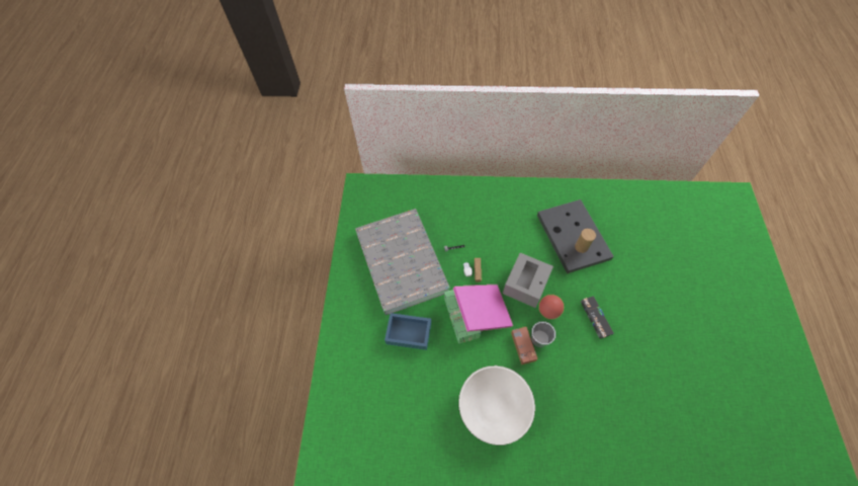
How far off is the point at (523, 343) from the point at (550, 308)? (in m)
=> 0.10
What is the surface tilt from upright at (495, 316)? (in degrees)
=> 62
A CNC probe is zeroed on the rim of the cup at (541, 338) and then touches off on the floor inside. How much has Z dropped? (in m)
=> 0.04
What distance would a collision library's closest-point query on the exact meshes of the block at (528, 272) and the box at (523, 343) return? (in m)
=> 0.06
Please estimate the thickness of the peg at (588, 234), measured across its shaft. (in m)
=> 0.03
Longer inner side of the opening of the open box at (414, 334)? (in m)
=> 0.09
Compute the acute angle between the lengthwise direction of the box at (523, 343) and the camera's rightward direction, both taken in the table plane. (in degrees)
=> 77
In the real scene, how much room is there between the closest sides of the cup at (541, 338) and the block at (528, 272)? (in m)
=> 0.05
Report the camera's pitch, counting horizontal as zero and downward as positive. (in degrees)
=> 61
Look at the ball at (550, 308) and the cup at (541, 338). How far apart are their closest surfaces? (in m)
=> 0.02
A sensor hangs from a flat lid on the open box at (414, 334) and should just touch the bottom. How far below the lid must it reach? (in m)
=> 0.02
